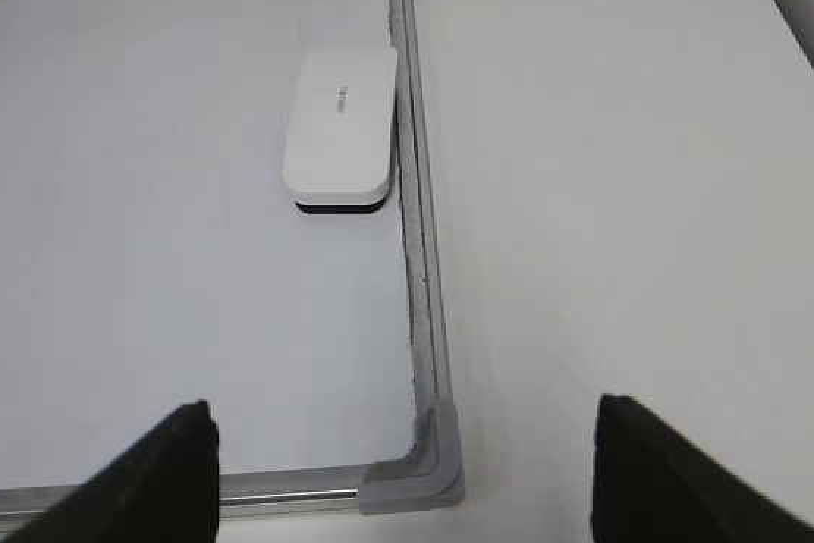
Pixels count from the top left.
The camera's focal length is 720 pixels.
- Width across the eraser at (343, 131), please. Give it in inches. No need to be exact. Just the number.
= 3
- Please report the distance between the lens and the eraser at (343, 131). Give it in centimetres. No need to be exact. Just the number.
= 46
